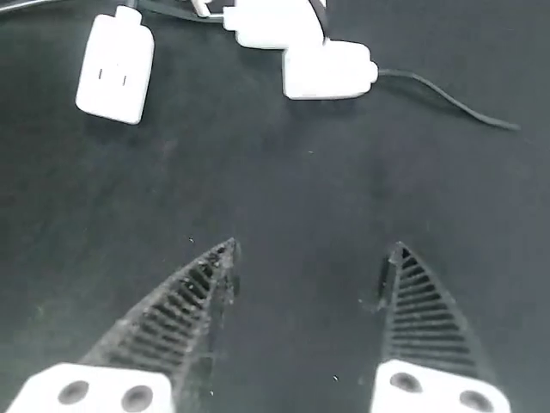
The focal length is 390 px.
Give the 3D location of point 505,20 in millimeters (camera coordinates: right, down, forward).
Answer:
(151, -126, 263)

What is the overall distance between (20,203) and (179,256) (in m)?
0.088

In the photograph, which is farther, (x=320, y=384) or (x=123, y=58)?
(x=320, y=384)

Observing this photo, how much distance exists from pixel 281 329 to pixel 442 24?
223mm

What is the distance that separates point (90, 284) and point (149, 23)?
148mm

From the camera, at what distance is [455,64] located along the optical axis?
25.8 centimetres

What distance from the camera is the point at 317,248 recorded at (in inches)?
9.79

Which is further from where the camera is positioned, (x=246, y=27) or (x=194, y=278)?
(x=246, y=27)

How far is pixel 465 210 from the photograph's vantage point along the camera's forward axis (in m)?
0.272

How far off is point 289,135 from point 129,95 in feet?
0.302

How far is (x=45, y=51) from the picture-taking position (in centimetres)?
20.1

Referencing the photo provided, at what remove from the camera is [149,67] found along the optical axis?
0.211 metres

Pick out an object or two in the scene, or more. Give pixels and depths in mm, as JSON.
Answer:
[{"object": "two-slot socket", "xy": [116, 73], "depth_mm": 204}]

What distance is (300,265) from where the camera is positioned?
24.7cm

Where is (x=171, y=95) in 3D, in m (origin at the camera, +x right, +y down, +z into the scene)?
(-0.063, -0.063, 0.219)

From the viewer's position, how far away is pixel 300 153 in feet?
0.788

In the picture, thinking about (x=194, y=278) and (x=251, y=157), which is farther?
(x=251, y=157)

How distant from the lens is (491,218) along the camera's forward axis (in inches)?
10.95
